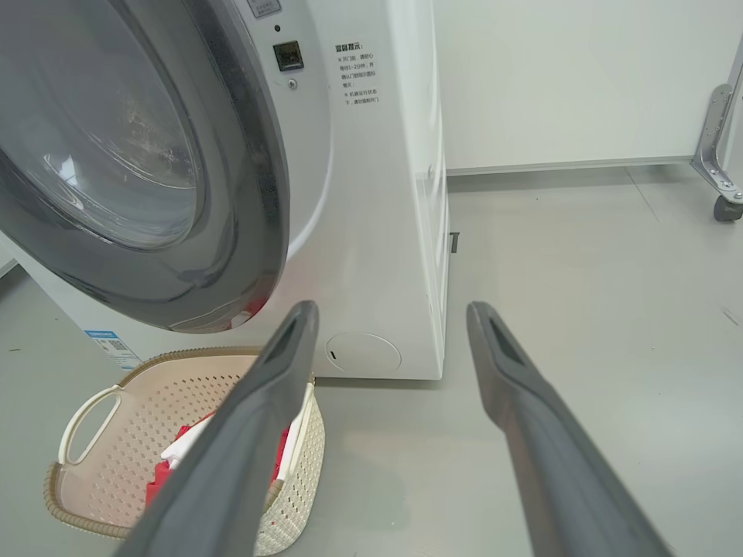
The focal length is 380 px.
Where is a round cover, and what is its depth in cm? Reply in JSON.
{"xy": [363, 352], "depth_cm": 53.9}
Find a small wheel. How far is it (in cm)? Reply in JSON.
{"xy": [724, 209], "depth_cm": 73.9}
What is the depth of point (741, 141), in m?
0.988
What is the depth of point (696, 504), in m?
0.411
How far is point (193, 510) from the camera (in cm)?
5.5
